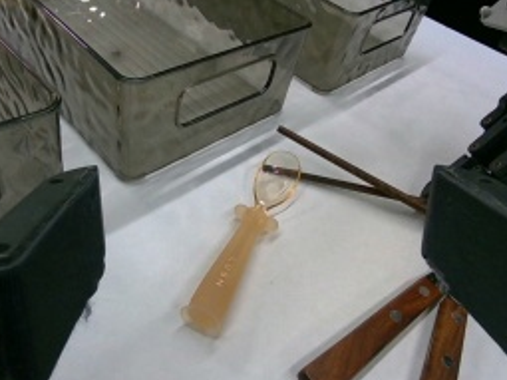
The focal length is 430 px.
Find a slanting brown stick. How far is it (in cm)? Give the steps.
Position in the image: (440, 373)
Opposite edges: (430, 345), (461, 353)
Size in the image = sqrt((461 - 430)^2 + (353 - 345)^2) = 32 px
Physical size: about 1.5 cm
Distance from the camera = focal length * physical size / size in the image = 430 * 1.5 / 32 = 20.2 cm
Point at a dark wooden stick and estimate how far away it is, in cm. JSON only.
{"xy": [335, 367], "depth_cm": 19.6}
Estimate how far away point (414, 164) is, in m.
0.331
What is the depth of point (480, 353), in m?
0.224
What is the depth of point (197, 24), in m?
0.389
